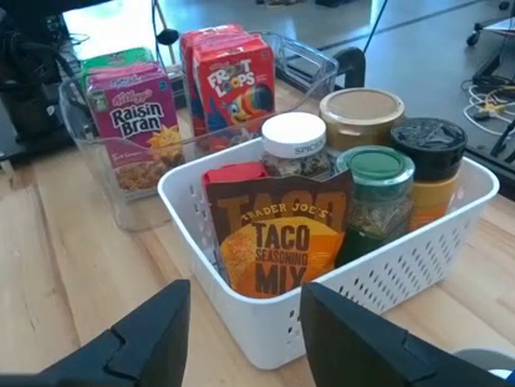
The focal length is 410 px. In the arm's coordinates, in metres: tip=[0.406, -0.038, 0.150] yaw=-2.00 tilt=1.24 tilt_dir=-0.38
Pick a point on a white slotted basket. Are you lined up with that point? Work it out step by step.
White slotted basket: pixel (259, 334)
Where the gripper would land if it went straight down: below the image
Error right in the image: about -0.001 m
Error up in the image: about 0.067 m
Image right, in the arm's axes = (cos(yaw), sin(yaw)) = (cos(-2.00), sin(-2.00)) = (-0.416, -0.909)
Image up, in the arm's axes = (-sin(yaw), cos(yaw)) = (0.909, -0.416)
Move = error right * image right + error up * image up = -0.001 * (-0.416, -0.909) + 0.067 * (0.909, -0.416) = (0.061, -0.027) m
Goal = tip + move = (0.406, -0.038) + (0.061, -0.027) = (0.467, -0.065) m
Distance to move = sqrt(0.061^2 + (-0.027)^2) = 0.067 m
Lined up (within 0.02 m)? 0.067 >= 0.02, so no
